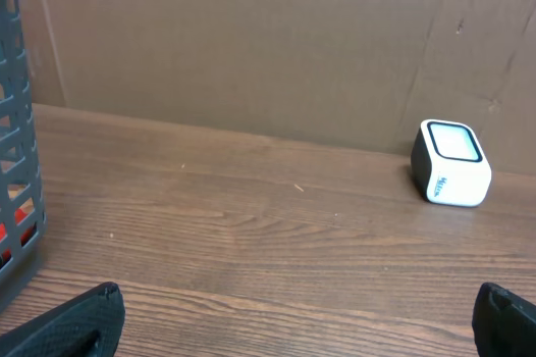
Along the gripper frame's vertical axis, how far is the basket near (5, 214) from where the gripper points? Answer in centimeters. You'd move 4.2 centimeters down.
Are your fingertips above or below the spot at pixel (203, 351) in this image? The fingertips appear above the spot at pixel (203, 351) in the image.
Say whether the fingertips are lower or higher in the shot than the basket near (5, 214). In the shot, the fingertips appear lower than the basket near (5, 214).
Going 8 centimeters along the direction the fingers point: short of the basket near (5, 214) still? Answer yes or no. Yes
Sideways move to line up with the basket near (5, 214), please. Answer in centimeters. Best guess: 19.2 centimeters to the left.
